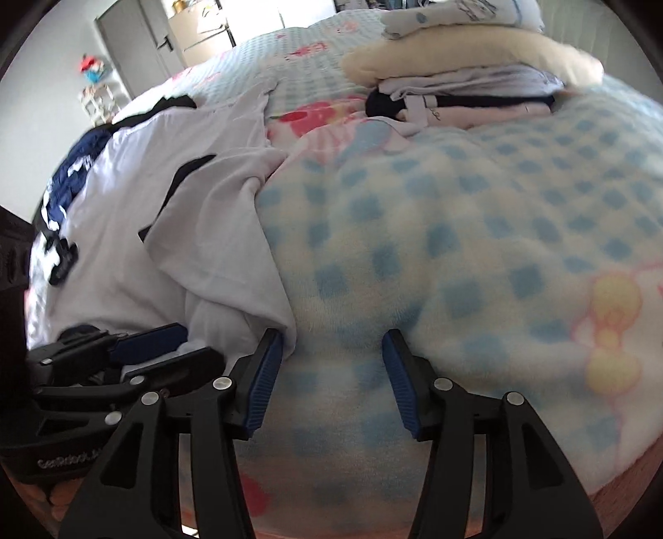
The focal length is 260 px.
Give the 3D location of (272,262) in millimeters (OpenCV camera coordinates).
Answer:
(-27, -4, 121)

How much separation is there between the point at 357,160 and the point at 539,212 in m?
0.12

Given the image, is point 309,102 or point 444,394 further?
point 309,102

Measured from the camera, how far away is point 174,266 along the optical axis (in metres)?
0.14

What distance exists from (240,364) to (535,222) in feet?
0.49

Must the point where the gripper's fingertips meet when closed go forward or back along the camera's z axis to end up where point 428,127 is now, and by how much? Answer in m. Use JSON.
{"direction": "forward", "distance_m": 0.054}

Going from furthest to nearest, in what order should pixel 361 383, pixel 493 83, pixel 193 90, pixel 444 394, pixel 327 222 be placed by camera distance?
1. pixel 193 90
2. pixel 493 83
3. pixel 327 222
4. pixel 361 383
5. pixel 444 394

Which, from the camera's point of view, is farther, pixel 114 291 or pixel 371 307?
pixel 114 291

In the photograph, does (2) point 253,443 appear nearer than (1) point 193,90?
Yes

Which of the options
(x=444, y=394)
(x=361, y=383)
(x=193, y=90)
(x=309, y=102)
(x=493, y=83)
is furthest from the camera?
(x=193, y=90)

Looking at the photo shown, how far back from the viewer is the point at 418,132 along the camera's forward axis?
0.18m

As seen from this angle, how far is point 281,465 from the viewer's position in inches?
3.17

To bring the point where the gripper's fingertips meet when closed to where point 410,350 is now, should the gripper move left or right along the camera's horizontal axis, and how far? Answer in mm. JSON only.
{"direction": "right", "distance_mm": 31}

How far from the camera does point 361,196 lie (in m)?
0.13

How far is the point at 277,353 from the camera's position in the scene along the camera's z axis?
0.10m

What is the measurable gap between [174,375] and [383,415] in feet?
0.30

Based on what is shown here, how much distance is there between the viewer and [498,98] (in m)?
0.17

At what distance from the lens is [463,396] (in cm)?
6.5

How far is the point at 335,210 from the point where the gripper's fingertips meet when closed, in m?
0.07

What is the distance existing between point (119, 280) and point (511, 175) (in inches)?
11.09

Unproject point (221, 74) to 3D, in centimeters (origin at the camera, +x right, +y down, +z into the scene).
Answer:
(-34.8, -63.5, 58.8)

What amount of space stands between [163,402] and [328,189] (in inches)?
5.32

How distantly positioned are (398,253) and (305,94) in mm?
309

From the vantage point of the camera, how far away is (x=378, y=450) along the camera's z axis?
0.08 meters

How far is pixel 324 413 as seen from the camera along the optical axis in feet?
0.29

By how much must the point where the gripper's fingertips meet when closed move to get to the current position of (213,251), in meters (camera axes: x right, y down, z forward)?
(-0.066, -0.047, 0.004)

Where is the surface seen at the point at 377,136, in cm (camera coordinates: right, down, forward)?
(3.6, -10.1, 17.2)
